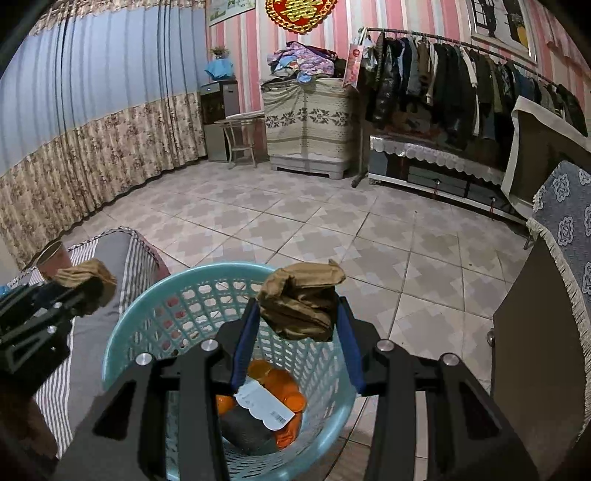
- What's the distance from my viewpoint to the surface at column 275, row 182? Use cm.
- I'd say 186.2 cm.
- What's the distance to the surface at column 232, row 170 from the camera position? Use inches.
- 88.6 in from the camera.
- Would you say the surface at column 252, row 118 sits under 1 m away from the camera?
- Nope
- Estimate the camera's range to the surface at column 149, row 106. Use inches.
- Roughly 71.6 in from the viewpoint.
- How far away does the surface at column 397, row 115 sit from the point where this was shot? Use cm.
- The depth is 162.9 cm.
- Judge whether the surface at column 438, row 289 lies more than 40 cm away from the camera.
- Yep
